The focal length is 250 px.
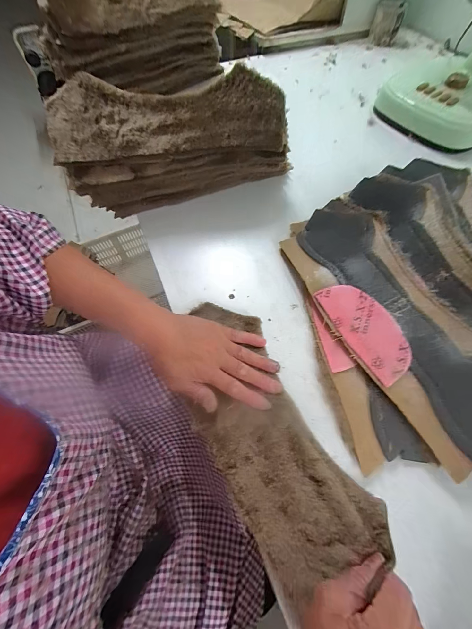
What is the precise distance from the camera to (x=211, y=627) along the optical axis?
341mm

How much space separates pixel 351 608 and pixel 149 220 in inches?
20.85

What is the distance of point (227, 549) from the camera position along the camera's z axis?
0.387 m

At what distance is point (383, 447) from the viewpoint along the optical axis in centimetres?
27.6

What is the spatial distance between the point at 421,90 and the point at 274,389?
690 millimetres

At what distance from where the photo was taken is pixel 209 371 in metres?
0.289

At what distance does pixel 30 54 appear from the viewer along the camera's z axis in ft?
4.086

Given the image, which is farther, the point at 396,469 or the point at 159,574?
the point at 159,574

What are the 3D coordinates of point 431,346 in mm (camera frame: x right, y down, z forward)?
(218, 36, 284)

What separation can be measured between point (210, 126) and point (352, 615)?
551mm

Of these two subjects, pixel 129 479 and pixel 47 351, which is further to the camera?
pixel 129 479

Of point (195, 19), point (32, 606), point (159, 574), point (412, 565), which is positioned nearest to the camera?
point (32, 606)

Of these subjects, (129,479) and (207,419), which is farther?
(129,479)

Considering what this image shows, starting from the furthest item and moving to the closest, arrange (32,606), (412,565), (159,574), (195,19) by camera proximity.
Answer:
(195,19), (159,574), (412,565), (32,606)

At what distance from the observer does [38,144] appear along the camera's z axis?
1.538 metres

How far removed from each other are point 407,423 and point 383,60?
1001mm

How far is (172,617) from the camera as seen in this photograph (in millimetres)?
342

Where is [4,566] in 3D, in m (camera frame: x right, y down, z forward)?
(-0.143, 0.155, 0.149)

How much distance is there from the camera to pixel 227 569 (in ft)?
1.228

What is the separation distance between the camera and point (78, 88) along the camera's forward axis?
34.7 cm

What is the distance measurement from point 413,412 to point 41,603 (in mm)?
352

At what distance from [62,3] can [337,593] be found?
94.0 centimetres

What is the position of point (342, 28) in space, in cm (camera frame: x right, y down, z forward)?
(31.2, -84.6, 74.3)
